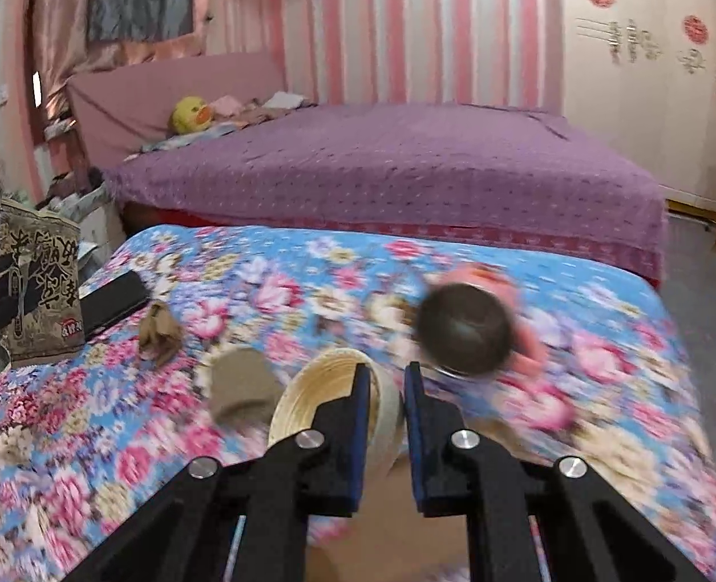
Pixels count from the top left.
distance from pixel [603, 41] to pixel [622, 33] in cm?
~17 centimetres.

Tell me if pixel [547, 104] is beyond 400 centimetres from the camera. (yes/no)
No.

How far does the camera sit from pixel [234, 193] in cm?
~106 centimetres.

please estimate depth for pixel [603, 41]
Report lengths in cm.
~131 centimetres.

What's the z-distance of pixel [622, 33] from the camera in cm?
~122 centimetres.

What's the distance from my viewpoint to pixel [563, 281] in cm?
~31 centimetres.

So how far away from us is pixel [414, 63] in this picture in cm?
~231 centimetres.

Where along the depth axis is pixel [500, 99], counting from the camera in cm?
~226 centimetres.

